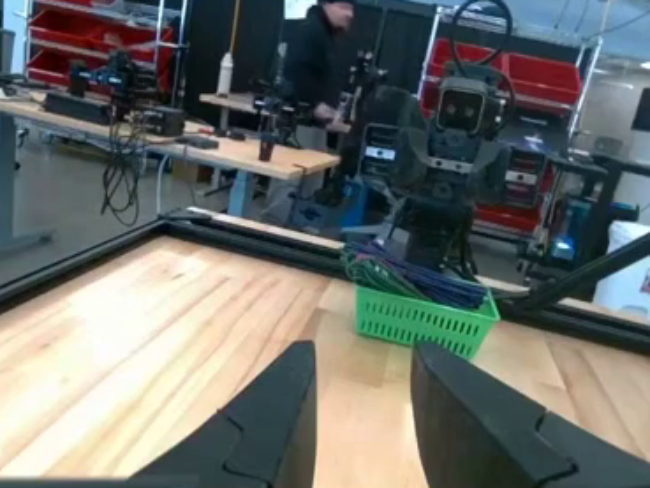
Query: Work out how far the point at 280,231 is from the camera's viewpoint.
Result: 90.5 cm.
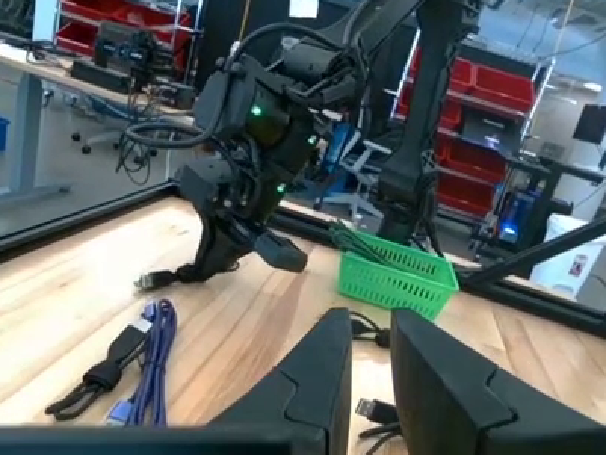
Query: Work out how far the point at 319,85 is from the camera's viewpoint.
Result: 47.2 cm.
